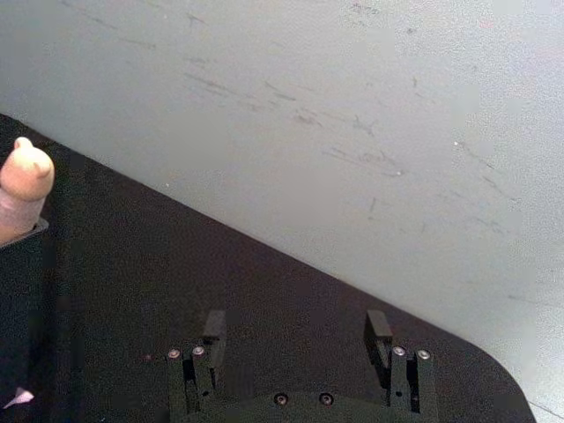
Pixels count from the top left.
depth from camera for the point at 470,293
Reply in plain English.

The z-distance from the camera to the point at 470,293 is 41.0 cm.

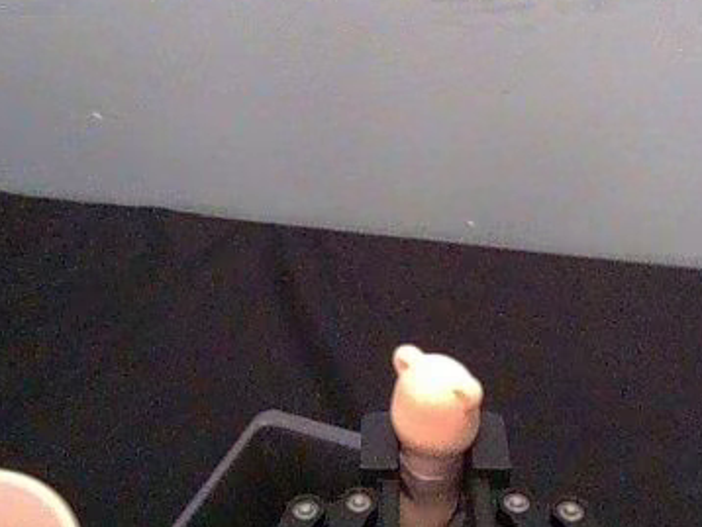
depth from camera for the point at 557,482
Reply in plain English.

The z-distance from the camera to the point at 557,482 is 33.1 cm.

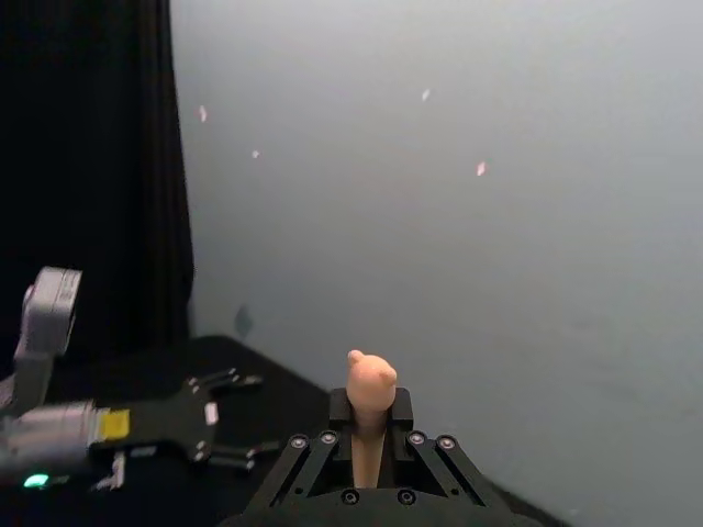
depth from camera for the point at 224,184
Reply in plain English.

The z-distance from the camera to the point at 224,184 is 84.5 cm.

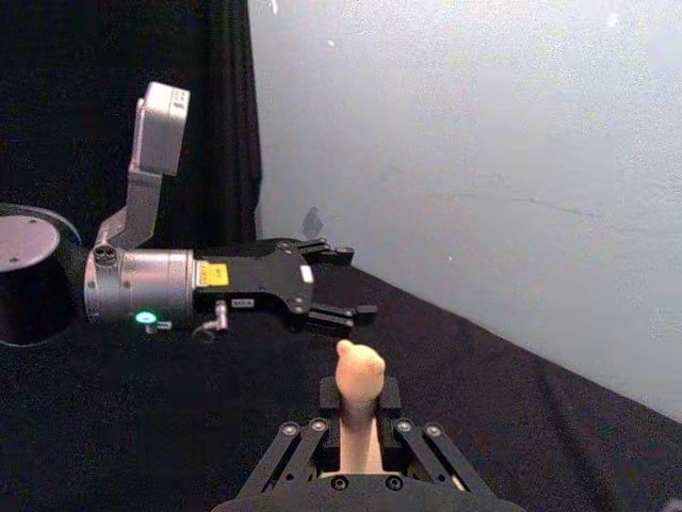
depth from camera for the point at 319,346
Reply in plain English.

The z-distance from the camera to the point at 319,346 is 50.0 cm.

